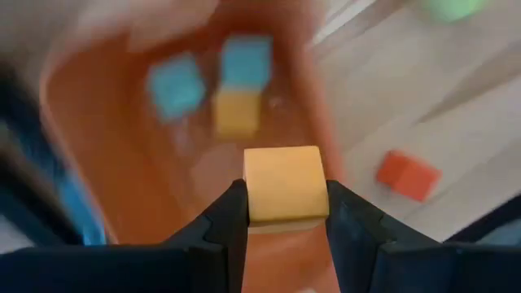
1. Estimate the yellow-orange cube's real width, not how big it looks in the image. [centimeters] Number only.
3.0
